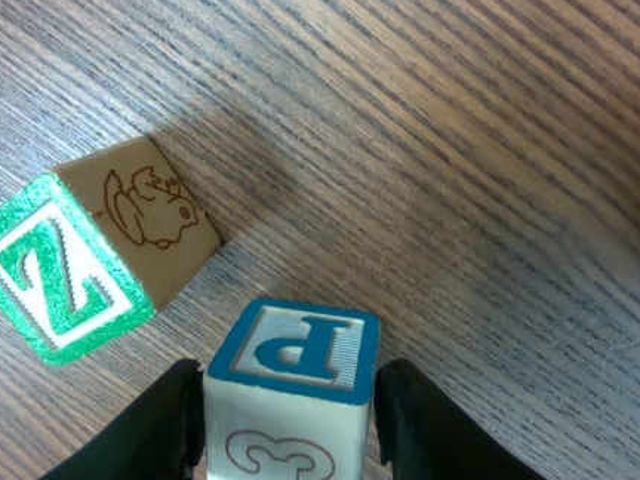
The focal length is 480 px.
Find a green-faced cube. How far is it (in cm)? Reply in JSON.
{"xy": [92, 248], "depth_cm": 7.8}
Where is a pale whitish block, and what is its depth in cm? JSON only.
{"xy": [289, 375], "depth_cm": 8.5}
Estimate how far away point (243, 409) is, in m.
0.083
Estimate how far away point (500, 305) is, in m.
0.098
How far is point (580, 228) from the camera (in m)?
0.089
